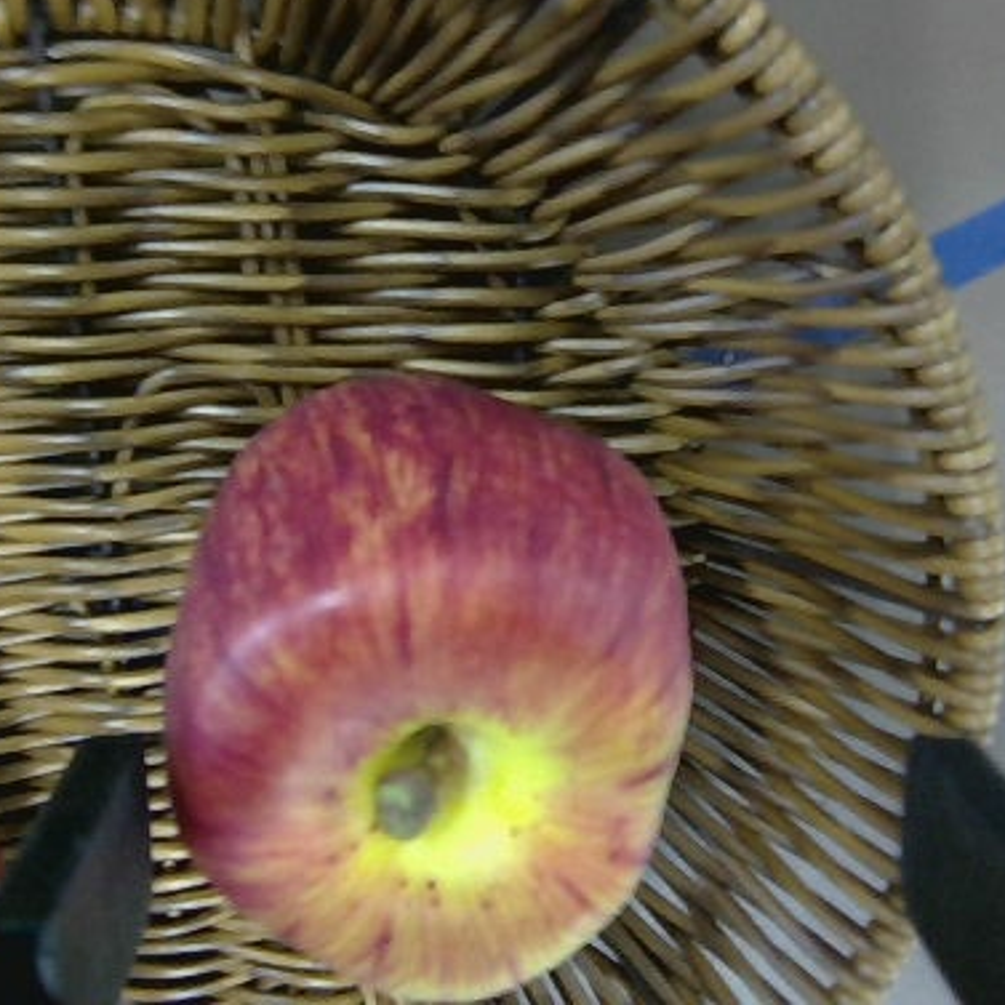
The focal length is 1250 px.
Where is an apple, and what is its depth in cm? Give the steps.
Location: (427, 705)
Opposite edges: (176, 621), (675, 756)
Apparent size = sqrt((675 - 176)**2 + (756 - 621)**2) = 517 px
Actual size ~ 6.4 cm
Depth = focal length * actual size / apparent size = 1250 * 6.4 / 517 = 15.5 cm
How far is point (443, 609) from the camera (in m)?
0.142
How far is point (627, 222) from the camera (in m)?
0.191
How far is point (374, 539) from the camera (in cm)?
14.5
